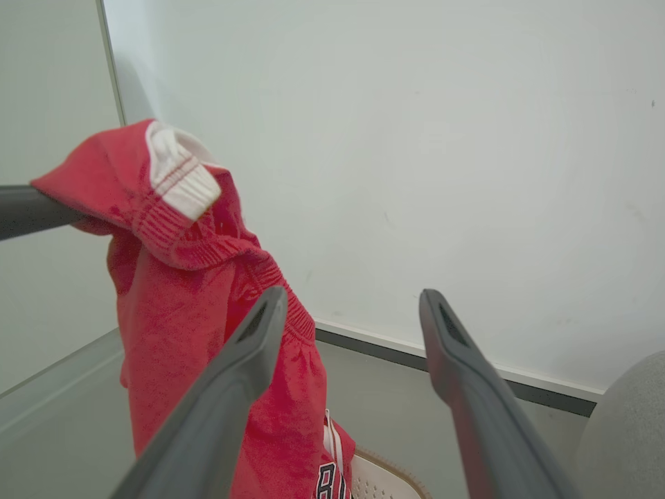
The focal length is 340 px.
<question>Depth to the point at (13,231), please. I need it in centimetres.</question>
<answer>14.0 cm, roughly.</answer>
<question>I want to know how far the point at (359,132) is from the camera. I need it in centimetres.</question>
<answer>About 68.3 cm.</answer>
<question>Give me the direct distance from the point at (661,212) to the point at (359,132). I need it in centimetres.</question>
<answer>That's roughly 53.1 cm.</answer>
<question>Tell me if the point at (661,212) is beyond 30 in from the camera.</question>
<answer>No.</answer>
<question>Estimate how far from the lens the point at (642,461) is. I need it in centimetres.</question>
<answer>It's 27.6 cm away.</answer>
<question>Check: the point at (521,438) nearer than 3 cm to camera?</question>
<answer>No.</answer>
